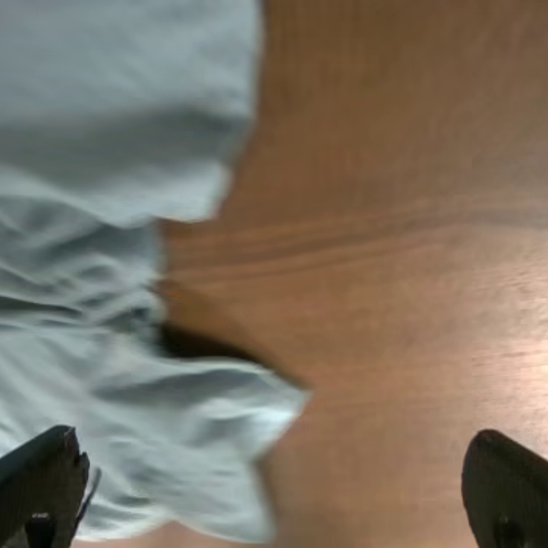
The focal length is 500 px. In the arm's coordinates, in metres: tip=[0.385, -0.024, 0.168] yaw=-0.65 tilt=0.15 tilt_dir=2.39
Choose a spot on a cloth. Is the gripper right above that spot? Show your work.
Cloth: pixel (19, 127)
Spot straight below the gripper: (328, 202)
Gap right in the image ≈ -0.170 m
Gap up in the image ≈ 0.035 m
Image right, in the arm's axes = (cos(yaw), sin(yaw)) = (cos(-0.65), sin(-0.65)) = (0.796, -0.605)
Image up, in the arm's axes = (-sin(yaw), cos(yaw)) = (0.605, 0.796)
Move = gap right × image right + gap up × image up = -0.170 × (0.796, -0.605) + 0.035 × (0.605, 0.796) = (-0.114, 0.131) m
Goal = tip + move = (0.385, -0.024) + (-0.114, 0.131) = (0.271, 0.107) m
Length of the move = √((-0.114)² + 0.131²) = 0.174 m
Lined up (within 0.02 m)? 0.174 ≥ 0.02, so no
